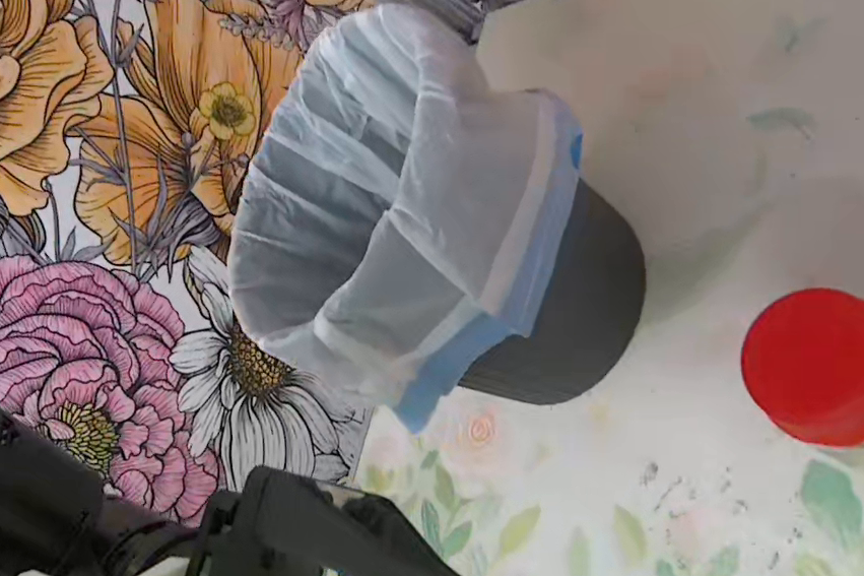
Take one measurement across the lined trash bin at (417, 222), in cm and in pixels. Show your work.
Physical span ≈ 33.3 cm
Edge pixels: (264, 139), (632, 335)
Span in pixels = sqrt((632 - 264)^2 + (335 - 139)^2) = 417 px
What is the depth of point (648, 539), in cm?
50.2
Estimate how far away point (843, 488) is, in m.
0.416
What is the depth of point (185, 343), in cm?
73.9
